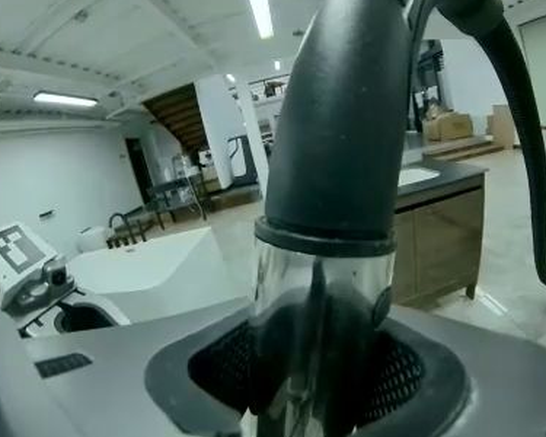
The point at (441, 238) is how far from the camera, in cm? Answer in a sentence.
Along the camera's viewing axis, the point at (441, 238) is 80cm out.

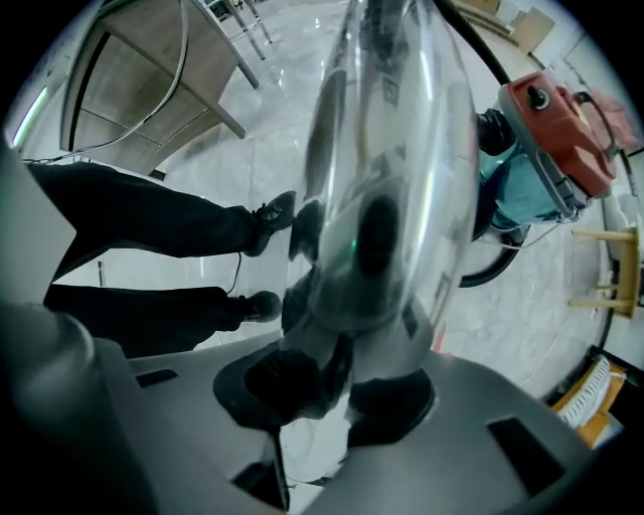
The point at (277, 138) is how far from the camera, in cm? Answer in a sentence.
Along the camera's viewing axis, the point at (277, 138) is 52cm out.

